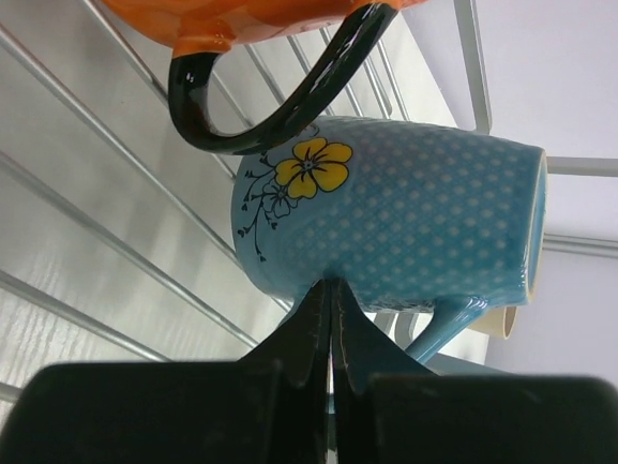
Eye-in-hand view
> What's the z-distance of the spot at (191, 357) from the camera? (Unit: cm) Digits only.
21.6
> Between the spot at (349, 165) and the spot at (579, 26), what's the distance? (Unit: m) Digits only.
0.318
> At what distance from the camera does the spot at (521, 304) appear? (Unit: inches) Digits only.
5.1
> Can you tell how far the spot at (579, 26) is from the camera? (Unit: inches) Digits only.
12.9
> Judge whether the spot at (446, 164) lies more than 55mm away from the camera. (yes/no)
yes
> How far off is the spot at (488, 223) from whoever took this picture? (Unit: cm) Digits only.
11.8
